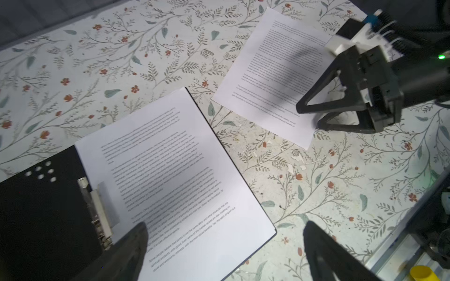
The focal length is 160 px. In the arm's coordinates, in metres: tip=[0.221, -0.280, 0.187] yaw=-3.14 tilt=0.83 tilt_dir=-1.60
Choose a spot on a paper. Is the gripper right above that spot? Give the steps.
Paper: pixel (283, 60)
Going straight down, the gripper lands at: (220, 215)
Offset right in the image ≈ 0.143 m
Offset up in the image ≈ 0.305 m
Image right, in the arm's axes = (cos(yaw), sin(yaw)) = (cos(-3.14), sin(-3.14)) = (-1.000, -0.002)
Image up, in the arm's axes = (-sin(yaw), cos(yaw)) = (0.002, -1.000)
Move = offset right * image right + offset up * image up = 0.143 * (-1.000, -0.002) + 0.305 * (0.002, -1.000) = (-0.142, -0.305) m
Target = tip + move = (0.221, -0.280) + (-0.142, -0.305) = (0.079, -0.585) m
Length of the move = sqrt((-0.142)^2 + (-0.305)^2) = 0.336 m
Lined up (within 0.02 m)? 0.336 >= 0.02, so no
